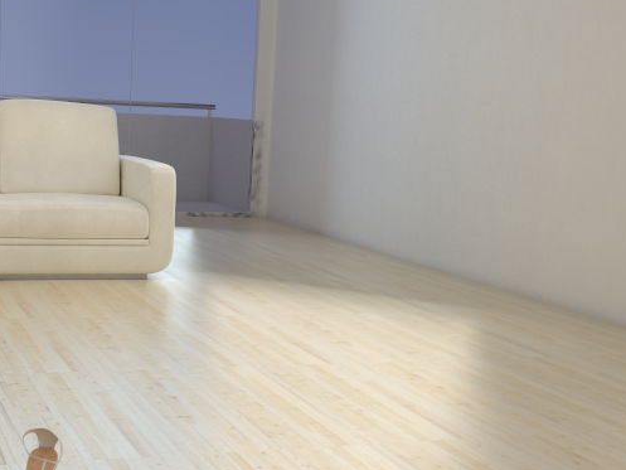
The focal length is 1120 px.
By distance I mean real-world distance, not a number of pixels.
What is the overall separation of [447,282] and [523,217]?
559 millimetres

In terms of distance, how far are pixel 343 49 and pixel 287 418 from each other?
4.92 meters

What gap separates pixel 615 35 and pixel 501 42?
0.91m

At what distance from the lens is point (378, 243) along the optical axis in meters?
7.20

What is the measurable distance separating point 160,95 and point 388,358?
199 inches

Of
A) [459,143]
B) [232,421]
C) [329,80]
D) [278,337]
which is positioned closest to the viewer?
[232,421]

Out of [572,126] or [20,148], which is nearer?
[572,126]

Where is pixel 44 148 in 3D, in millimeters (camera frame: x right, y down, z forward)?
(-1404, -456, 5784)

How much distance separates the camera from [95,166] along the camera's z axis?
19.3 ft

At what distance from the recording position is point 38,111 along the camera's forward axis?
19.1 feet

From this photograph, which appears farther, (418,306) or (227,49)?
(227,49)

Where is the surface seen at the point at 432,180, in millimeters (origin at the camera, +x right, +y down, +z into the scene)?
(687, -310, 6574)

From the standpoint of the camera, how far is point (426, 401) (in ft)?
11.3

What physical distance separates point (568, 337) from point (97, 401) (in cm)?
223

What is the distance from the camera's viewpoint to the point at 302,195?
27.4ft

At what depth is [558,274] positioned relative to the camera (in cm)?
545

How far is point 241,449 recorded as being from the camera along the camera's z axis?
2.84 m

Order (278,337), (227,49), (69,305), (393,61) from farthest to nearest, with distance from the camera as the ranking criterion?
1. (227,49)
2. (393,61)
3. (69,305)
4. (278,337)

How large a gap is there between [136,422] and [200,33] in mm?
6079

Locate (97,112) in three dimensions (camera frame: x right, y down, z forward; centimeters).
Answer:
(-116, -66, 597)

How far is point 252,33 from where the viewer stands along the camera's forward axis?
8870 millimetres

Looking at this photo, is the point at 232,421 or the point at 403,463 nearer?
the point at 403,463

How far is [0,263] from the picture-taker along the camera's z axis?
5.19 meters
